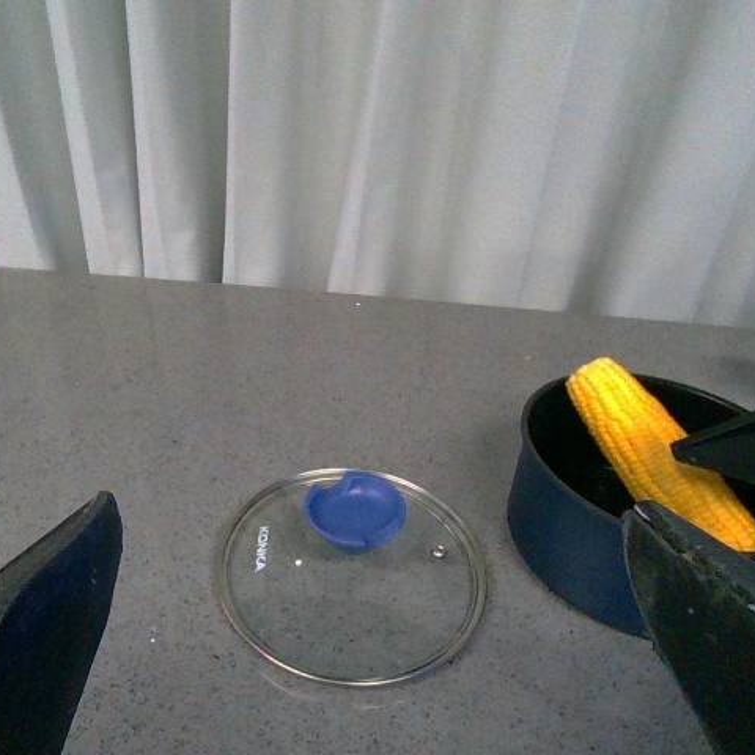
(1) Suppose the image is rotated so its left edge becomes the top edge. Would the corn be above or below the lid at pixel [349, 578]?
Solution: below
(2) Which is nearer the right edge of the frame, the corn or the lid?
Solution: the corn
